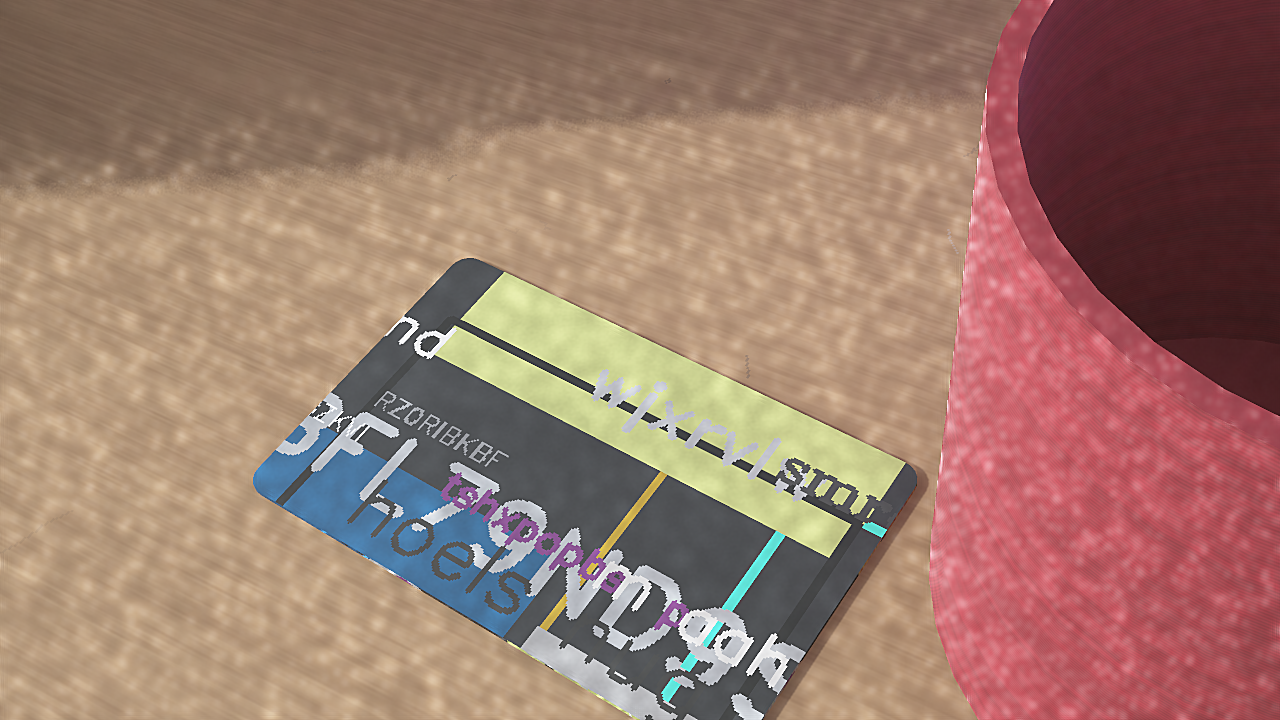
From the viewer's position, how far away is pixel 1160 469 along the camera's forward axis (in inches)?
5.28

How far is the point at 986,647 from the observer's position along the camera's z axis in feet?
0.610

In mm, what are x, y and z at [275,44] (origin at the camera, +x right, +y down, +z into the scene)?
(-70, -61, 297)

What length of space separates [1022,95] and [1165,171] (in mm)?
49

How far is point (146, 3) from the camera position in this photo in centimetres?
30.8

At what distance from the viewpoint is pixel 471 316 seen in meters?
0.248

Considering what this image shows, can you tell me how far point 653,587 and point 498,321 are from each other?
2.20 inches

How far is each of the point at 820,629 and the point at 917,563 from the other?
1.7 cm

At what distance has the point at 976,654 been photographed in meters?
0.191

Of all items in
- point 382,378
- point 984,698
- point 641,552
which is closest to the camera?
point 984,698

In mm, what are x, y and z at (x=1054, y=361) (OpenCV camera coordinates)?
(38, 0, 140)

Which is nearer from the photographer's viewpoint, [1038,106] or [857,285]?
[1038,106]

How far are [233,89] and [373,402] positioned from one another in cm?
8.4

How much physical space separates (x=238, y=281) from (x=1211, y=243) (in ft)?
0.505

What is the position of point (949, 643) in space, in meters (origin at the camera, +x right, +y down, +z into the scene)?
(0.041, 0.037, 0.202)

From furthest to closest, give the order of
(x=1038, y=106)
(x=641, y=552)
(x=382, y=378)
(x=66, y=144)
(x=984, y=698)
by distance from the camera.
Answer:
(x=66, y=144)
(x=382, y=378)
(x=641, y=552)
(x=984, y=698)
(x=1038, y=106)

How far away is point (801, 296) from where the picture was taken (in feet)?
0.808

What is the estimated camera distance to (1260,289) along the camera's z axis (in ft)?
0.721

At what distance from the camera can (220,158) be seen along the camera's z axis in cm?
27.8

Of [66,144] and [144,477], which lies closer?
[144,477]

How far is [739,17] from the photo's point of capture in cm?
29.0

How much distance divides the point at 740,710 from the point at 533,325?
7.4cm

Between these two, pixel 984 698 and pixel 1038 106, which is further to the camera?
pixel 984 698
